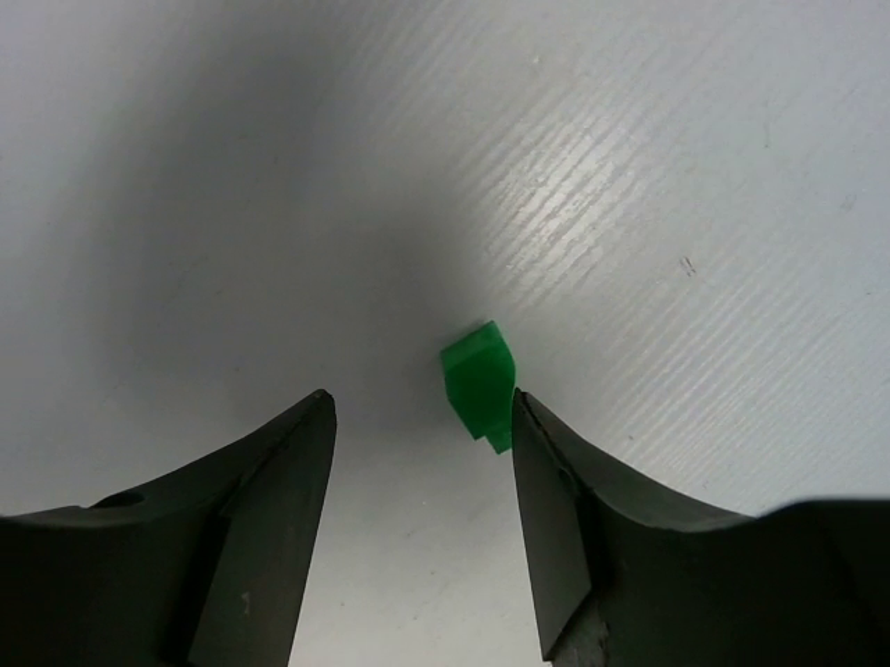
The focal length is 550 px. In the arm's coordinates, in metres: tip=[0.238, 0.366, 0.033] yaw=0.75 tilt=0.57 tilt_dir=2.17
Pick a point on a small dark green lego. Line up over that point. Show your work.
Small dark green lego: pixel (480, 382)
Where the gripper would land: (419, 375)
Gap right in the image: about 0.016 m
Gap up in the image: about 0.004 m
Image right, in the arm's axes = (cos(yaw), sin(yaw)) = (cos(0.75), sin(0.75)) = (0.732, 0.682)
Image up, in the arm's axes = (-sin(yaw), cos(yaw)) = (-0.682, 0.732)
Move = gap right * image right + gap up * image up = 0.016 * (0.732, 0.682) + 0.004 * (-0.682, 0.732) = (0.009, 0.014) m
New position = tip + move = (0.238, 0.366) + (0.009, 0.014) = (0.247, 0.380) m
Distance to move = sqrt(0.009^2 + 0.014^2) = 0.017 m
Already lined up (within 0.02 m)? 0.017 < 0.02, so yes
